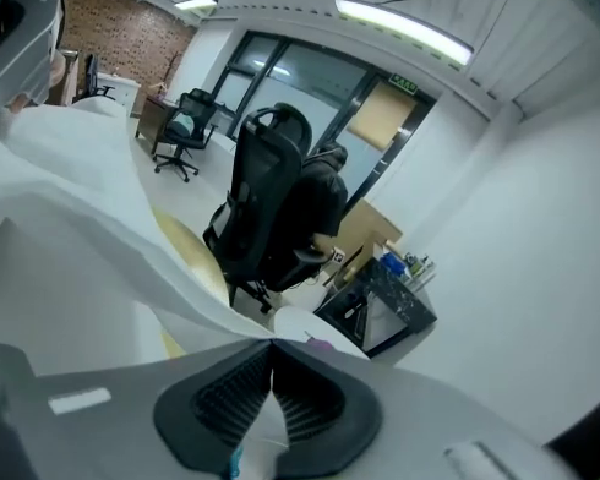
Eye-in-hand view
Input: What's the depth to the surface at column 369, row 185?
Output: approx. 2.361 m
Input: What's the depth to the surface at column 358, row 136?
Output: approx. 2.291 m
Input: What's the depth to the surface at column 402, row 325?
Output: approx. 1.031 m
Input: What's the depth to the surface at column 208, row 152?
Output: approx. 2.255 m
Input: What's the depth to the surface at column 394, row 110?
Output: approx. 2.049 m
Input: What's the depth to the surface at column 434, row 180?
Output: approx. 1.787 m
